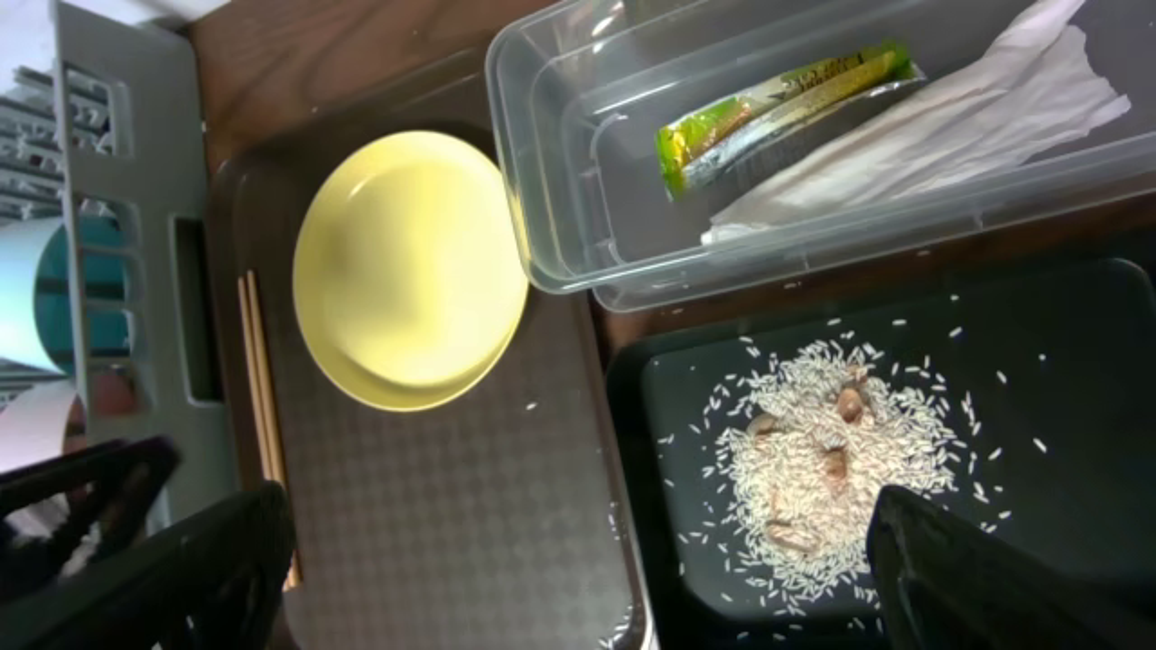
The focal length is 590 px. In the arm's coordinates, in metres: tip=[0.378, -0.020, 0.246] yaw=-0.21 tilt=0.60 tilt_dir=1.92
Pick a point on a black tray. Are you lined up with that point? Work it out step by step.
Black tray: at (1070, 313)
Where the gripper would land if it went straight down: (727, 413)
Error right in the image ≈ 0.161 m
Error up in the image ≈ 0.053 m
Image right, in the arm's axes = (cos(yaw), sin(yaw)) = (cos(-0.21), sin(-0.21)) = (0.978, -0.208)
Image up, in the arm's axes = (-sin(yaw), cos(yaw)) = (0.208, 0.978)
Move = error right · image right + error up · image up = 0.161 · (0.978, -0.208) + 0.053 · (0.208, 0.978) = (0.168, 0.018) m
Target = tip + move = (0.378, -0.020) + (0.168, 0.018) = (0.546, -0.002) m
Length of the move = √(0.168² + 0.018²) = 0.169 m
Lined up (within 0.02 m)? 0.169 ≥ 0.02, so no
